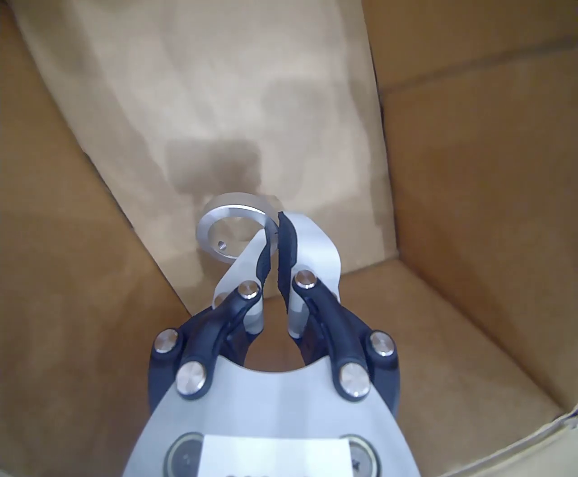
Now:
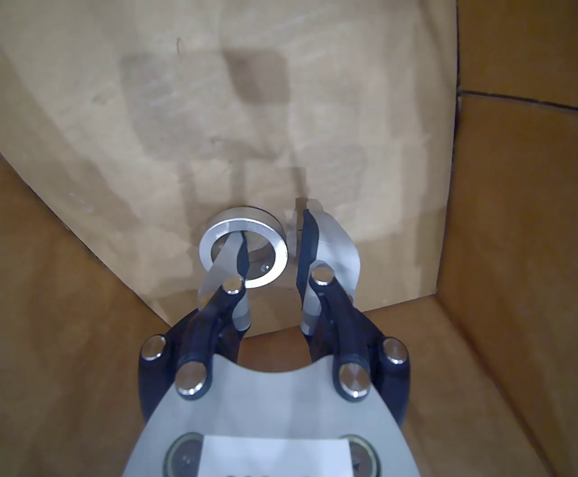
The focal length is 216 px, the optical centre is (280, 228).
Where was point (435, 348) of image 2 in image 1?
[401, 290]
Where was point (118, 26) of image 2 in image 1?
[175, 54]
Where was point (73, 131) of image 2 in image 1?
[133, 116]
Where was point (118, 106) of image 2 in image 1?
[167, 101]
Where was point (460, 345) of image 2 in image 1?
[421, 285]
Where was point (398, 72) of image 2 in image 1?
[337, 82]
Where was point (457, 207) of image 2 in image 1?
[394, 170]
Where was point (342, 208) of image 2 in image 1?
[313, 174]
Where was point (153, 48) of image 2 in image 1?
[195, 67]
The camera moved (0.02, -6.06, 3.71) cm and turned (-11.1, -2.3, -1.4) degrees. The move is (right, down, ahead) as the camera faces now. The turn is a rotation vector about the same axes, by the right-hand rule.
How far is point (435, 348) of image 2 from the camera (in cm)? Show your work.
In image 1: (401, 290)
Lens distortion: too large to triangulate
Estimated depth ≈ 13.3 cm
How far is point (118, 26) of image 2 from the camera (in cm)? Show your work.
In image 1: (175, 54)
Lens distortion: too large to triangulate
Estimated depth ≈ 6.9 cm
